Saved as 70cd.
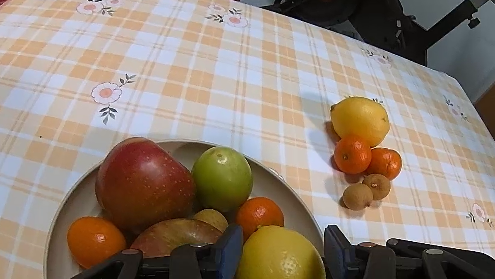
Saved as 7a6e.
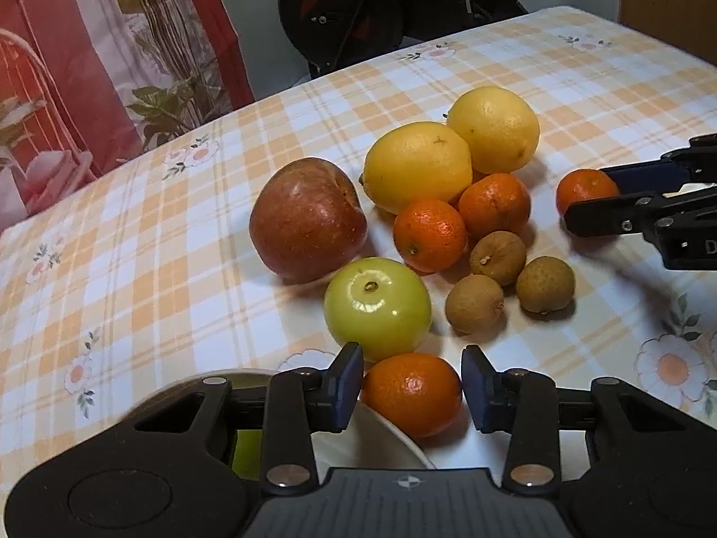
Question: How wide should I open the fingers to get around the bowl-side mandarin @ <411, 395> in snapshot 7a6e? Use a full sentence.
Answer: The real-world width of the bowl-side mandarin @ <411, 395> in snapshot 7a6e is close to 3.6 centimeters.

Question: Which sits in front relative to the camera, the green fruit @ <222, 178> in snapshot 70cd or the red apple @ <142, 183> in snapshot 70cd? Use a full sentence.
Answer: Of the green fruit @ <222, 178> in snapshot 70cd and the red apple @ <142, 183> in snapshot 70cd, the camera is closer to the red apple.

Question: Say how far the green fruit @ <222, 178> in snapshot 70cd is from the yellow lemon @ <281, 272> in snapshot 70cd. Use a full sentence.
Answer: Going straight from the green fruit @ <222, 178> in snapshot 70cd to the yellow lemon @ <281, 272> in snapshot 70cd covers 8.4 centimeters.

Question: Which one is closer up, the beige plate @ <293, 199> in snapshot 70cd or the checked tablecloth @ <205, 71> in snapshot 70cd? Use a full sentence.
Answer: Of the checked tablecloth @ <205, 71> in snapshot 70cd and the beige plate @ <293, 199> in snapshot 70cd, the one nearer the lens is the beige plate.

